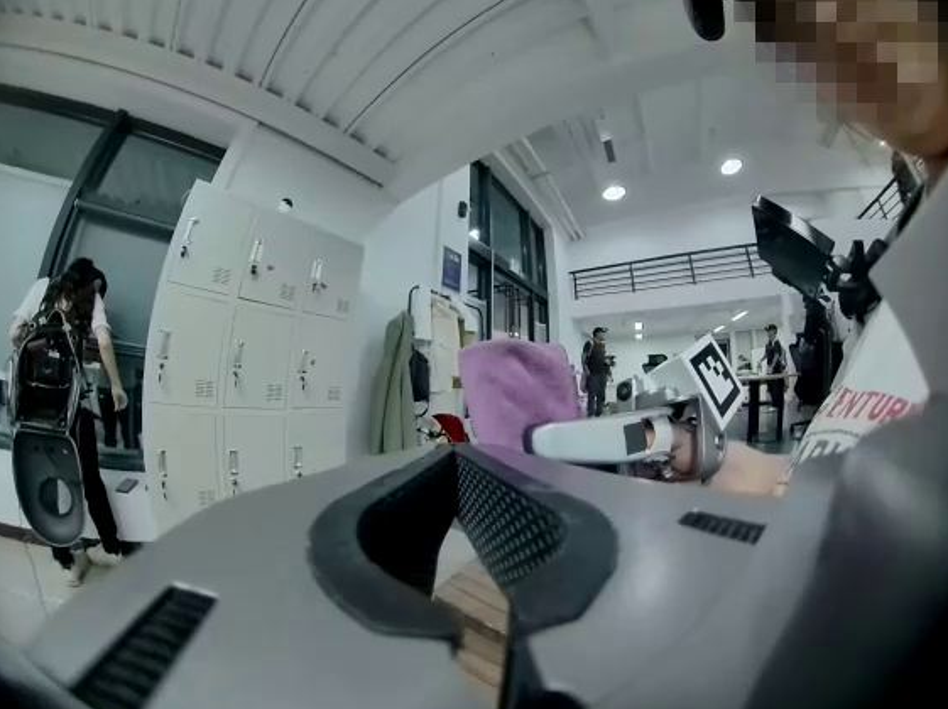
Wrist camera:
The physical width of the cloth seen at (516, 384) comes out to 6 cm.
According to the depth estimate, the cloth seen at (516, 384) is 16 cm from the camera.
